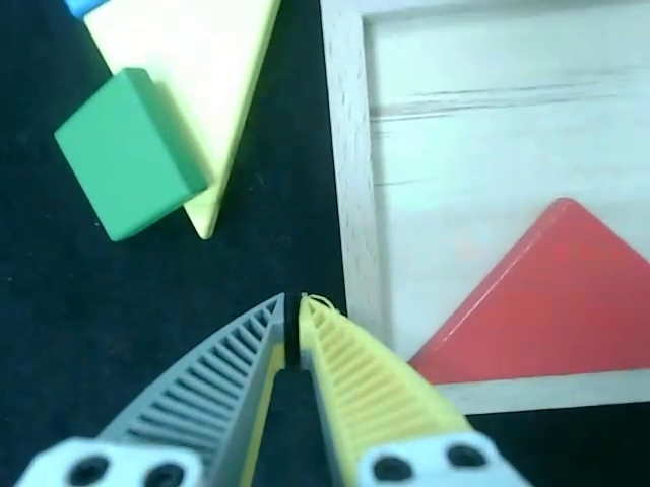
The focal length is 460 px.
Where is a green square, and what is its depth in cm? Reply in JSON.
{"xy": [127, 152], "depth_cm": 11.9}
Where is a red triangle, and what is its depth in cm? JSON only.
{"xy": [538, 305], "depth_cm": 12.6}
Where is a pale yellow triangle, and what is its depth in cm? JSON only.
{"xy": [208, 61], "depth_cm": 12.2}
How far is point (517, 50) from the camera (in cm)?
12.4
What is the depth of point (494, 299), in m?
0.13
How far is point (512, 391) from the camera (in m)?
0.13
